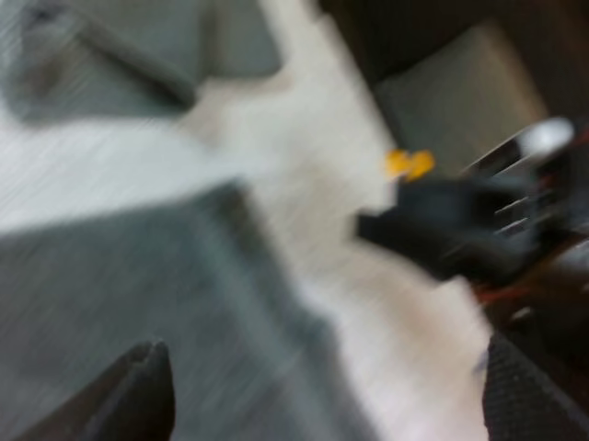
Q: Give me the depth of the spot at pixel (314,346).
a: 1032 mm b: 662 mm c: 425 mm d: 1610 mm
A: c
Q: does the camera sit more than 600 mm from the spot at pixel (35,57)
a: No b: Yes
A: a
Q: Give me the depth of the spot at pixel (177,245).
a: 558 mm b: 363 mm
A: b
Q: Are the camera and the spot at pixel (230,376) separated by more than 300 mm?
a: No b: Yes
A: b
